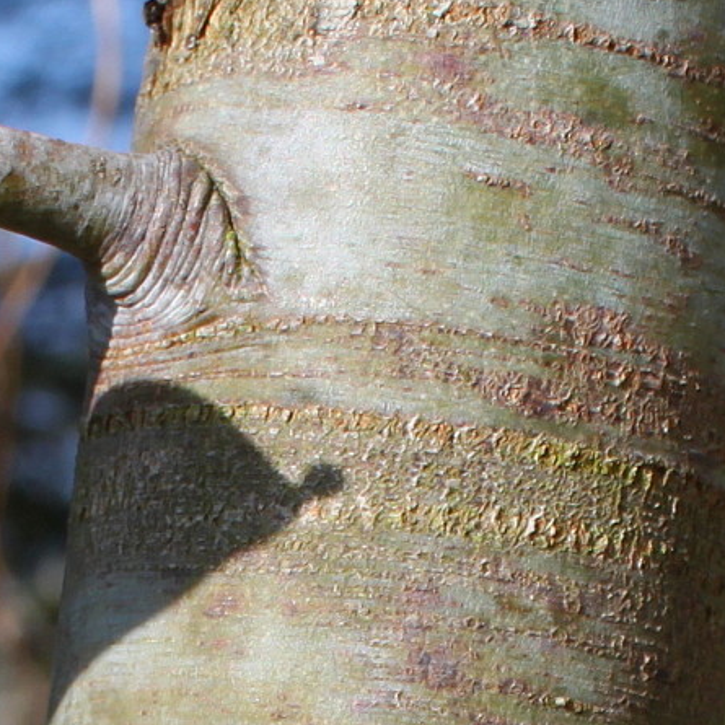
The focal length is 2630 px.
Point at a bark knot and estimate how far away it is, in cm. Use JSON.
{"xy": [168, 245], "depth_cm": 42.8}
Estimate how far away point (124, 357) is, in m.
0.438
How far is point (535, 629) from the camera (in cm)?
41.1
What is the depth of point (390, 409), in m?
0.412
